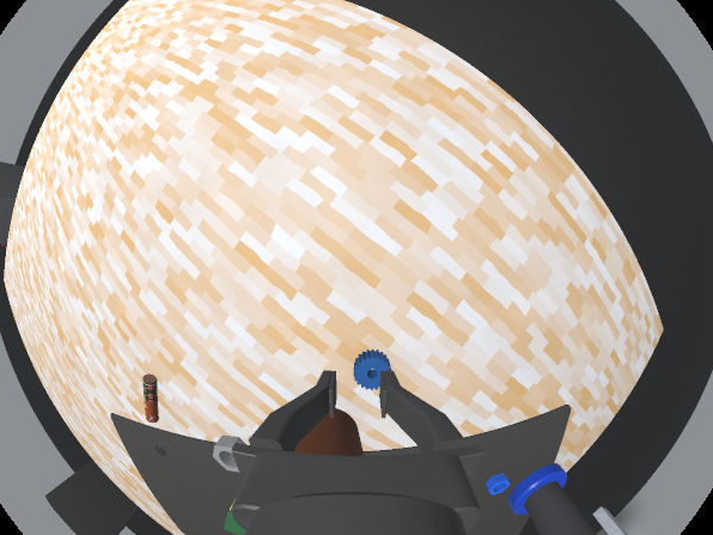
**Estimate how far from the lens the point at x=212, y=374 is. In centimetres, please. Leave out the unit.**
22.1

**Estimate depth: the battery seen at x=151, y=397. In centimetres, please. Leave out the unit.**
21.1

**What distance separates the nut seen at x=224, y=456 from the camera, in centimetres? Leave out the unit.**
21.1

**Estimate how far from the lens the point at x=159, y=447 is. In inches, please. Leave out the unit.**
9.0

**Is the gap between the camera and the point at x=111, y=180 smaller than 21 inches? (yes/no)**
yes

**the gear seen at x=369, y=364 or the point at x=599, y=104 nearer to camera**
gear seen at x=369, y=364

